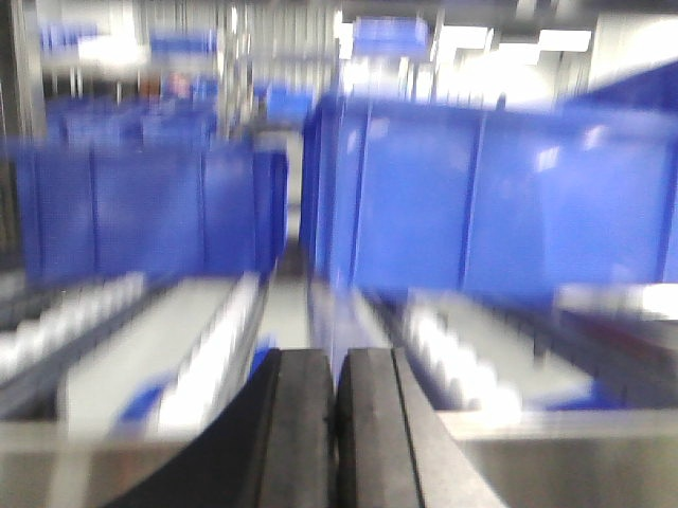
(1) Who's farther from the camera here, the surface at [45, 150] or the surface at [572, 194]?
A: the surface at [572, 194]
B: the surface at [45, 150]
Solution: B: the surface at [45, 150]
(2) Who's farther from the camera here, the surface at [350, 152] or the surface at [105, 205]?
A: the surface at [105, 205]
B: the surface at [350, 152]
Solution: A: the surface at [105, 205]
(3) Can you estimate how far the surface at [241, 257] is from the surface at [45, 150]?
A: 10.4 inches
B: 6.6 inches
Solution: A: 10.4 inches
